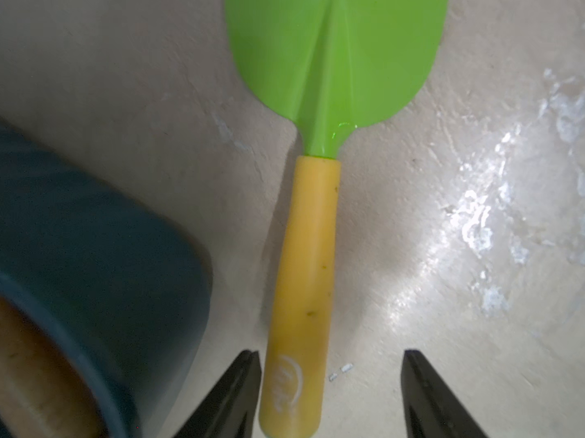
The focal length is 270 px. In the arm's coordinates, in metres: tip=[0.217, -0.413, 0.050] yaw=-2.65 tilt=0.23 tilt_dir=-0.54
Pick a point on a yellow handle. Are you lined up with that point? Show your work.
Yellow handle: pixel (304, 288)
Spot straight below the gripper: (333, 350)
Gap right in the image ≈ -0.010 m
Gap up in the image ≈ 0.024 m
Image right, in the arm's axes = (cos(yaw), sin(yaw)) = (cos(-2.65), sin(-2.65)) = (-0.882, -0.472)
Image up, in the arm's axes = (-sin(yaw), cos(yaw)) = (0.472, -0.882)
Move = gap right × image right + gap up × image up = -0.010 × (-0.882, -0.472) + 0.024 × (0.472, -0.882) = (0.020, -0.016) m
Goal = tip + move = (0.217, -0.413) + (0.020, -0.016) = (0.237, -0.429) m
Length of the move = √(0.020² + (-0.016)²) = 0.026 m
Lined up (within 0.02 m)? 0.026 ≥ 0.02, so no
